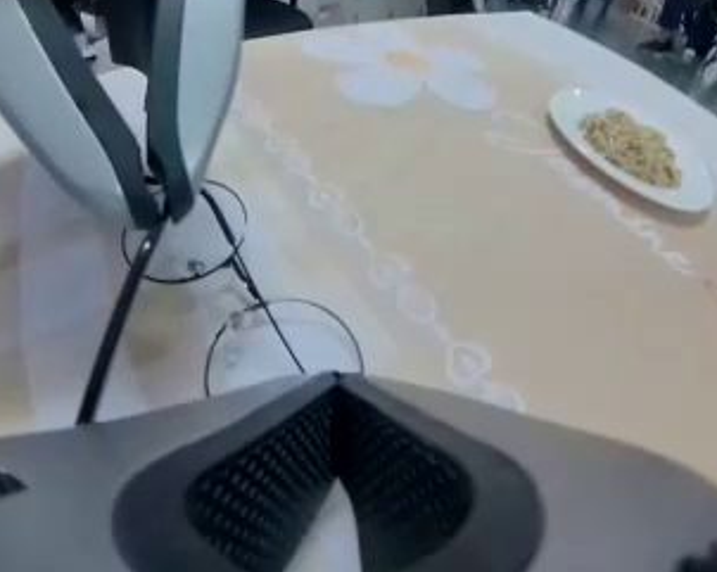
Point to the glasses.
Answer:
[250,309]

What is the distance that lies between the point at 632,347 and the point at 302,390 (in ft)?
0.48

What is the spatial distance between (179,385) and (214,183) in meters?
0.10

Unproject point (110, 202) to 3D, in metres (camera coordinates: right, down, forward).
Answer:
(-0.056, -0.016, 0.069)

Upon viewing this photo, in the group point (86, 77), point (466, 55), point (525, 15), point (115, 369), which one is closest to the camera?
point (86, 77)

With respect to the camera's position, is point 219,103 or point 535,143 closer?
point 219,103

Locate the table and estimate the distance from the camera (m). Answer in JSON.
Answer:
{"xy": [578, 300], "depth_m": 0.158}

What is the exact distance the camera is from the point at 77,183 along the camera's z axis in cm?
6.4

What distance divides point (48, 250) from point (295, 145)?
0.464 feet

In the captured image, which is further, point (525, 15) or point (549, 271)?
point (525, 15)

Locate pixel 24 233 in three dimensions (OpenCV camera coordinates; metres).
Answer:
(-0.164, -0.016, 0.136)

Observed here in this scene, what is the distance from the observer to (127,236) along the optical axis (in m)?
0.15

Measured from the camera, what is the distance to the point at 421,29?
32.9cm

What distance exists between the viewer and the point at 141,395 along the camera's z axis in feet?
0.38

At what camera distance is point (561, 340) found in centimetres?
14.6

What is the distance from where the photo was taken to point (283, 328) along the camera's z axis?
136mm

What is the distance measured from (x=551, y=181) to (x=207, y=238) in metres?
0.20

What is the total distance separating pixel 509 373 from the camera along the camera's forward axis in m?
0.14

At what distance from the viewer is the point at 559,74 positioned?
307 mm
